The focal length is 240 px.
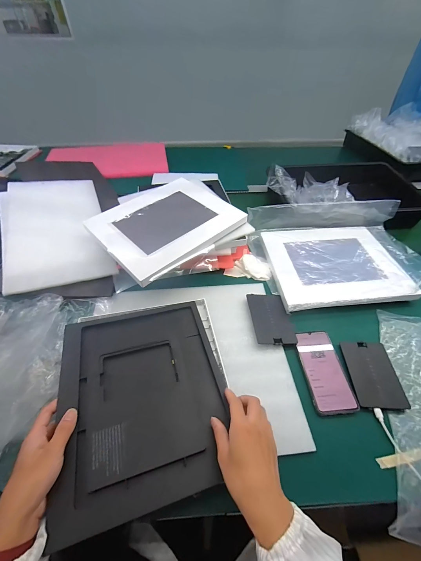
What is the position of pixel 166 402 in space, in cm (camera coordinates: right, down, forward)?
(-6.7, 18.7, 37.3)

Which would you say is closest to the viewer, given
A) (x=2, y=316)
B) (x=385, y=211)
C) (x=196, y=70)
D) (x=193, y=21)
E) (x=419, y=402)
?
(x=419, y=402)

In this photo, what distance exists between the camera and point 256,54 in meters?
1.453

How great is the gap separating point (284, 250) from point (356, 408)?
0.365 m

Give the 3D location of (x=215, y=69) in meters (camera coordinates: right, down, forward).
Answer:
(0.029, -1.339, 1.543)

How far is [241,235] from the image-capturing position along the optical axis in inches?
22.52

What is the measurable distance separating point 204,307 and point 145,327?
0.125 m

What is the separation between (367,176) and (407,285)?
54.8 cm

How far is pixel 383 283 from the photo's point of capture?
21.07 inches

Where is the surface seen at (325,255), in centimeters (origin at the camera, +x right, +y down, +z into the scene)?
(29.1, -6.3, 61.4)

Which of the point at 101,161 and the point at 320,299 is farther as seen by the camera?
the point at 101,161

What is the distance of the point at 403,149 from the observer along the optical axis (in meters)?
0.870

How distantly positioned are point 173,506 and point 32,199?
29.39 inches

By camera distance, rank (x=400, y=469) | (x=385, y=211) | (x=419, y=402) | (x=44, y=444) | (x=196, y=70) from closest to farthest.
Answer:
(x=44, y=444)
(x=400, y=469)
(x=419, y=402)
(x=385, y=211)
(x=196, y=70)

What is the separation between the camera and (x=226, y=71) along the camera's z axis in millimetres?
1562

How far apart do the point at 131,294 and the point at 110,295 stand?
45 mm

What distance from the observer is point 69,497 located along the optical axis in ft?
0.940

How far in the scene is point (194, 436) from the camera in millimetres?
347

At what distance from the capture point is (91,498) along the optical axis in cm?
29.0

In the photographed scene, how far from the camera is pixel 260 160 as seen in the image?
1250 millimetres

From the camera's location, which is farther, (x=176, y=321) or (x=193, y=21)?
(x=193, y=21)

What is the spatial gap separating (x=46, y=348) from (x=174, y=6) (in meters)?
1.915
